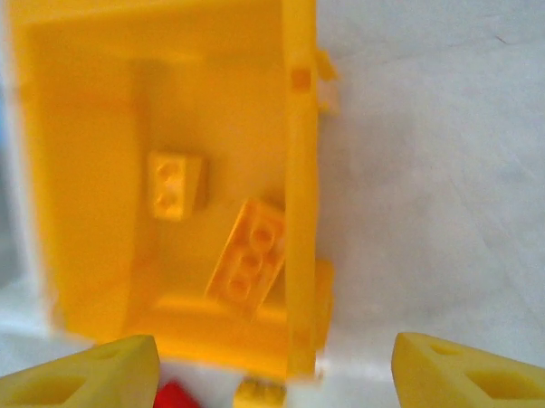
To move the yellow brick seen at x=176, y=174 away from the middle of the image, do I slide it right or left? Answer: left
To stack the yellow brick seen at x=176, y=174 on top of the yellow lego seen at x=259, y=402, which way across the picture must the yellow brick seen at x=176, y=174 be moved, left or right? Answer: right
